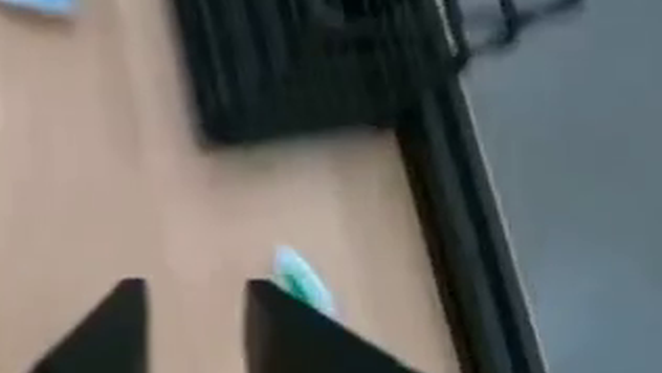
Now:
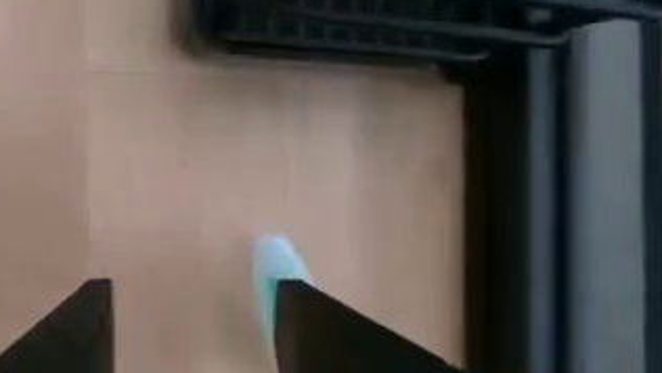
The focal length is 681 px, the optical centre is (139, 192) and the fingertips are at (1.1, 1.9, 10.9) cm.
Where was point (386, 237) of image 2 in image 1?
[366, 239]
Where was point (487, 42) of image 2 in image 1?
[400, 91]
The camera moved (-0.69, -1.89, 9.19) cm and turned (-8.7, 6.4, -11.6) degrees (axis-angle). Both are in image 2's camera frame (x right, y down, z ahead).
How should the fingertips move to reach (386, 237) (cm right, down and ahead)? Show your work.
In image 1: (366, 239)
Lens distortion: small
Without the rotation = (366, 239) rotated by (8.7, -6.4, 11.6) degrees = (281, 172)
Parallax in x = 281 - 386 = -105 px
Pixels from centre = 281 - 139 = 142 px
Depth = (focal length * move right - pixels from centre * move ahead) / parallax = (681 * (-0.69) - 142 * 9.19) / (-105) = (-469.89 - 1304.98) / (-105) = -1774.87 / (-105) = 16.9 cm
Right of the camera = (x - centre x) * depth / focal length = (386 - 139) * 16.9 / 681 = 6.1 cm
Down from the camera = (y - centre y) * depth / focal length = (237 - 192) * 16.9 / 681 = 1.1 cm
From the fingertips = (right, down, depth) - fingertips = (6.1, 1.1, 16.9) - (1.1, 1.9, 10.9) = (5.0, -0.8, 6.0) cm
Between the fingers? no
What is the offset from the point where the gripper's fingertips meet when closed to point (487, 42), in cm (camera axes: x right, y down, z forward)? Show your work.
In image 1: (400, 91)
Lens distortion: small
Without the rotation = (400, 91) rotated by (8.7, -6.4, 11.6) degrees = (347, 36)
Parallax in x = 347 - 487 = -140 px
Pixels from centre = 347 - 139 = 208 px
Depth = (focal length * move right - pixels from centre * move ahead) / parallax = (681 * (-0.69) - 208 * 9.19) / (-140) = (-469.89 - 1911.52) / (-140) = -2381.41 / (-140) = 17.0 cm
Right of the camera = (x - centre x) * depth / focal length = (487 - 139) * 17.0 / 681 = 8.7 cm
Down from the camera = (y - centre y) * depth / focal length = (42 - 192) * 17.0 / 681 = -3.7 cm
From the fingertips = (right, down, depth) - fingertips = (8.7, -3.7, 17.0) - (1.1, 1.9, 10.9) = (7.6, -5.6, 6.1) cm
Between the fingers? no
